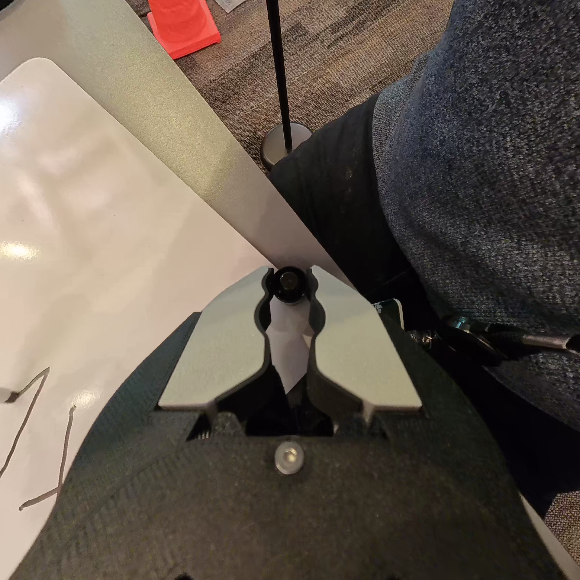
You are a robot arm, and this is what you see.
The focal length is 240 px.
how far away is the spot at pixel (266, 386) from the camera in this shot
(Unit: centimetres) roughly 7 cm
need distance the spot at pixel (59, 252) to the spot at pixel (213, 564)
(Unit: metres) roughly 0.20 m
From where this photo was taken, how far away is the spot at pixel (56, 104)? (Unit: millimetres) roughly 184 mm
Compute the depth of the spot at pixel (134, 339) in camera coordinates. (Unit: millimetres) roughly 147 mm
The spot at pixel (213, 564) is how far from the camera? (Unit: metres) roughly 0.04 m
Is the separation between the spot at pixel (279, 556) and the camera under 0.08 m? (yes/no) yes
